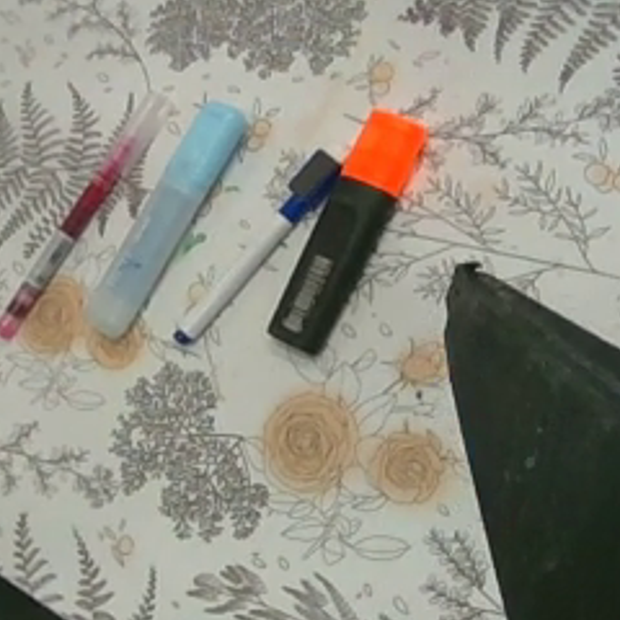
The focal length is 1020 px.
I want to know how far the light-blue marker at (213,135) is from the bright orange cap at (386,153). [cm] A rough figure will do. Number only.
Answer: 8
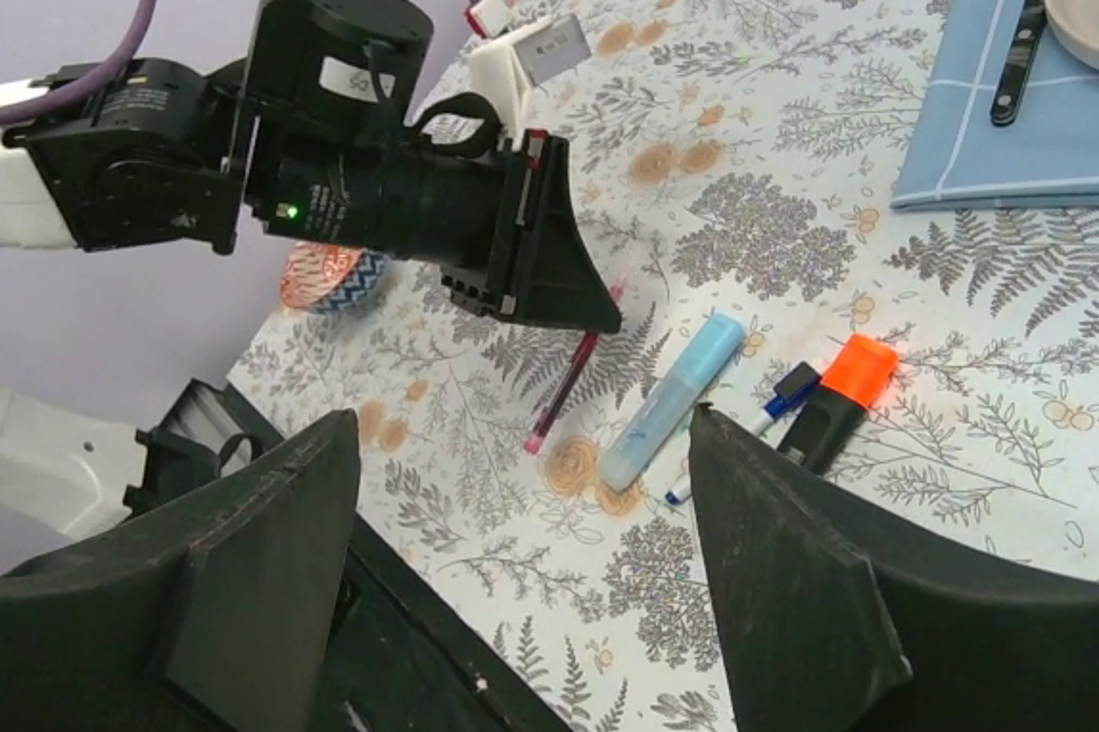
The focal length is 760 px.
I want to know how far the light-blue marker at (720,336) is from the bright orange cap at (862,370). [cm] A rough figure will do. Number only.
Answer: 8
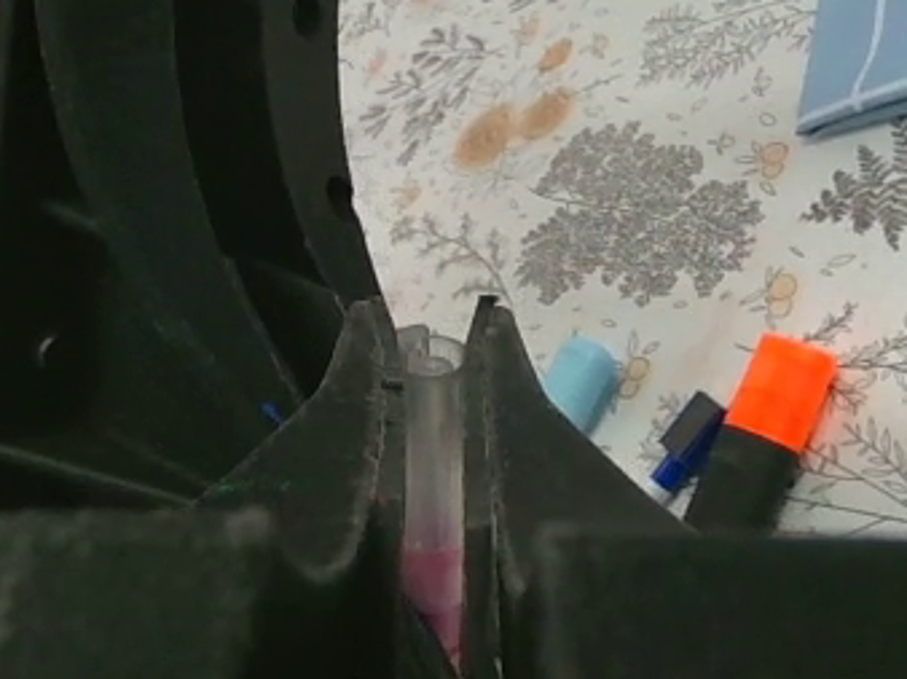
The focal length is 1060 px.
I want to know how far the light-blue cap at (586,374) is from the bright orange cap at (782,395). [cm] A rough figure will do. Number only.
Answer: 8
